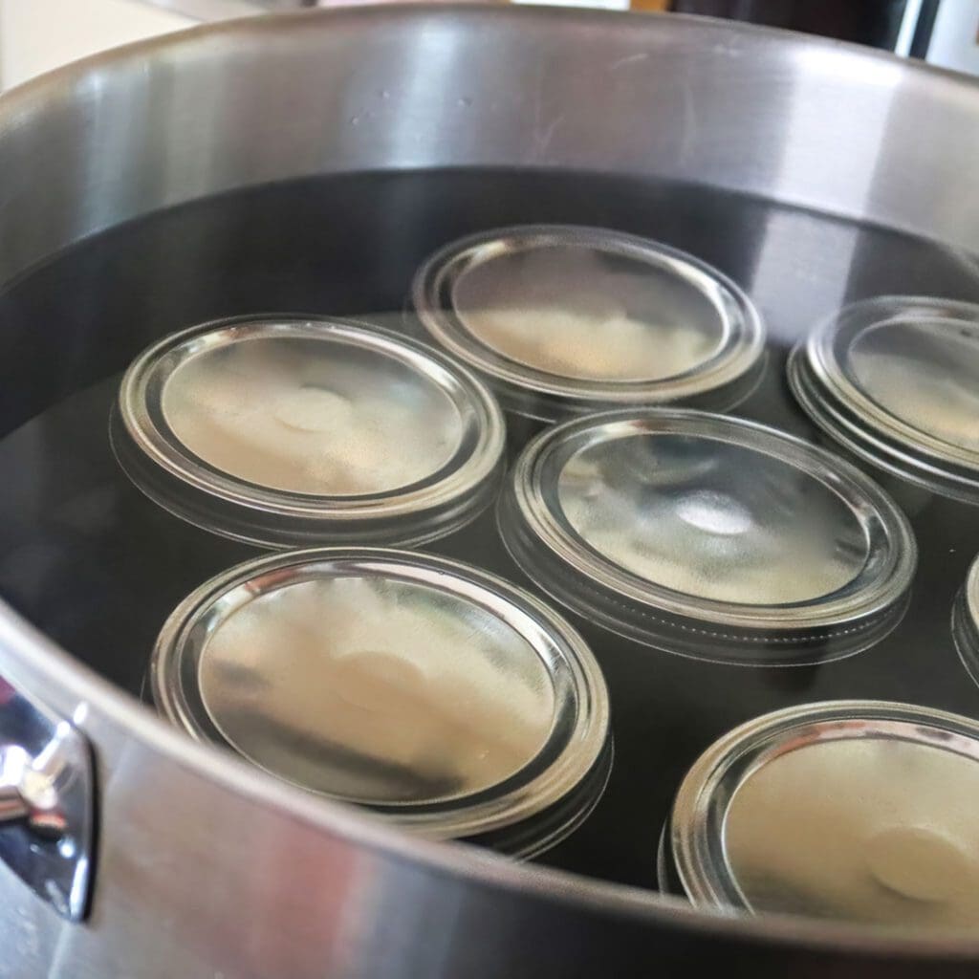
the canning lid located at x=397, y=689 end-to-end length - 8.5 centimeters
